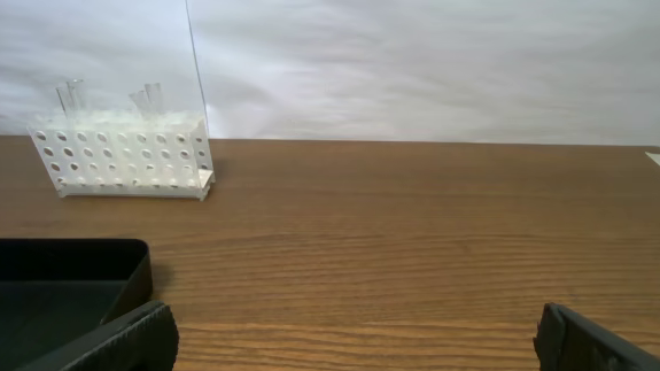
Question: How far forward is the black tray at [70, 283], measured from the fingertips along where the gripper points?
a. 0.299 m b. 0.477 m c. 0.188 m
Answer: c.

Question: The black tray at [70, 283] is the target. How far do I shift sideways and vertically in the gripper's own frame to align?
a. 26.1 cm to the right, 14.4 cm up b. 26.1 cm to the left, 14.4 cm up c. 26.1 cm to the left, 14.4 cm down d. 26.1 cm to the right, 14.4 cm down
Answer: c.

